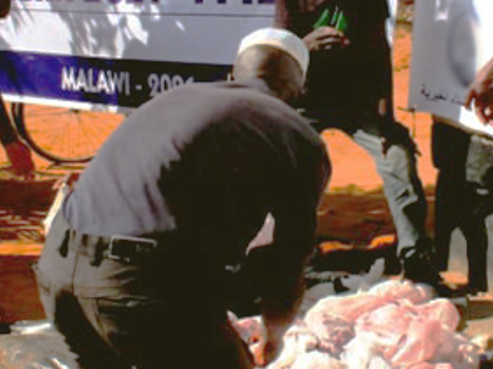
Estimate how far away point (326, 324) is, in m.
4.426
